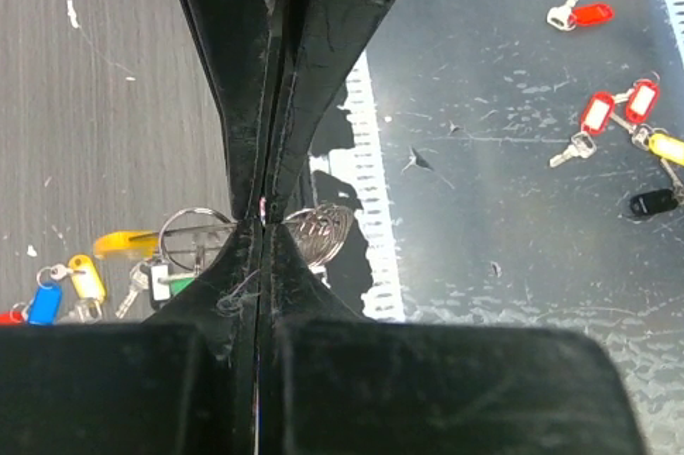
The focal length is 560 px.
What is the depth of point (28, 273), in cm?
48.6
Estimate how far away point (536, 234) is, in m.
0.52
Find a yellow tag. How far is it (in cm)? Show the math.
Position in the image: (88, 283)
Opposite edges: (74, 256), (96, 301)
Span in pixels = √((96 - 74)² + (301 - 256)²) = 50 px
Physical span ≈ 4.4 cm
Depth = focal length · physical span / span in pixels = 560 · 4.4 / 50 = 49.3 cm
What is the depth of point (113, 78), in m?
0.53
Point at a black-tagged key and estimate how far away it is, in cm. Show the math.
Position in the image: (662, 200)
Opposite edges: (631, 208), (676, 197)
Span in pixels = √((676 - 631)² + (208 - 197)²) = 46 px
Physical span ≈ 4.6 cm
Depth = focal length · physical span / span in pixels = 560 · 4.6 / 46 = 56.0 cm
